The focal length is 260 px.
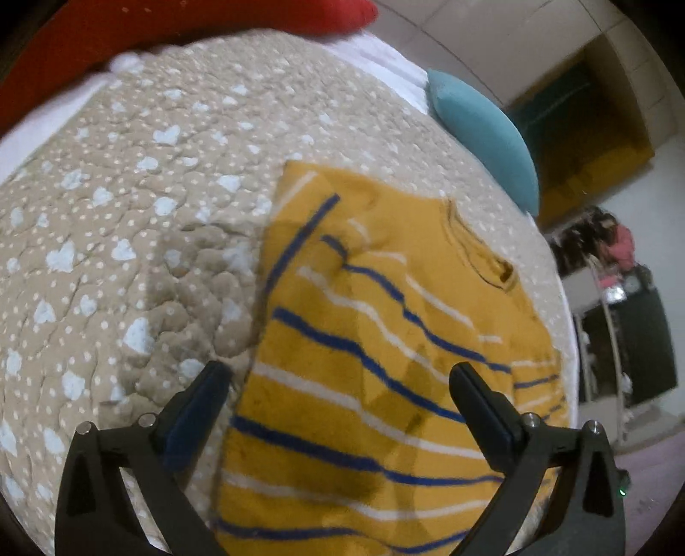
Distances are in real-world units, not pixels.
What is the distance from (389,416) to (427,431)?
0.102ft

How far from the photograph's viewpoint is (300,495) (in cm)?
7.3

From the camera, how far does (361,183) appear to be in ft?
0.553

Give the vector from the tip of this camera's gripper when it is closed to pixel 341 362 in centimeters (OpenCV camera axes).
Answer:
(0.1, -0.5, -3.3)

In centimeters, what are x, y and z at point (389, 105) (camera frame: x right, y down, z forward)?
(6.8, -24.7, 29.4)

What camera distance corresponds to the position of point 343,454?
83mm

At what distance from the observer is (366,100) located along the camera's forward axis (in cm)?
27.0

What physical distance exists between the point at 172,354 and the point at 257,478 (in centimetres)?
5.9

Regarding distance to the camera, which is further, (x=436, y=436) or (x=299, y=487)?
(x=436, y=436)

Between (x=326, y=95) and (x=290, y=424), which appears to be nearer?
(x=290, y=424)

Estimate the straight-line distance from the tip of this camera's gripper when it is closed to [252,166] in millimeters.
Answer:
123

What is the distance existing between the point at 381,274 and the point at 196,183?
111 millimetres

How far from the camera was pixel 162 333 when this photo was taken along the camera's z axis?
0.090m

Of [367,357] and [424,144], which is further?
[424,144]

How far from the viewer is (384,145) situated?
260mm

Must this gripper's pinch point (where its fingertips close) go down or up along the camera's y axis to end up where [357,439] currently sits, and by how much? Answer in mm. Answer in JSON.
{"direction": "down", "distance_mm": 24}

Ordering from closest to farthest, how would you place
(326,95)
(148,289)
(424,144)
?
1. (148,289)
2. (326,95)
3. (424,144)

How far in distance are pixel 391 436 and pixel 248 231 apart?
4.88 inches

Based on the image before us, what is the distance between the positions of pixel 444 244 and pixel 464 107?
1.539ft

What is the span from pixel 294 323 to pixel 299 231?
4.9cm

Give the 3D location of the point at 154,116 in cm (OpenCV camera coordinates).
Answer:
(-12.0, -10.9, 11.1)

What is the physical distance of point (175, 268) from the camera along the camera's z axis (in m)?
0.102

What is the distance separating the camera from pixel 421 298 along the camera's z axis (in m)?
0.149

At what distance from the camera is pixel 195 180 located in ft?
0.395

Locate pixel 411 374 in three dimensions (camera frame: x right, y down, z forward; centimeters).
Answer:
(3.5, 4.5, 12.1)

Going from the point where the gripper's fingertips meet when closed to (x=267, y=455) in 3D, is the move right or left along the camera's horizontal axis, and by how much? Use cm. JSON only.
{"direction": "left", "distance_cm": 2.5}

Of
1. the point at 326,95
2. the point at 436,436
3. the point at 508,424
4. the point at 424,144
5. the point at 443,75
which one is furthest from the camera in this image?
the point at 443,75
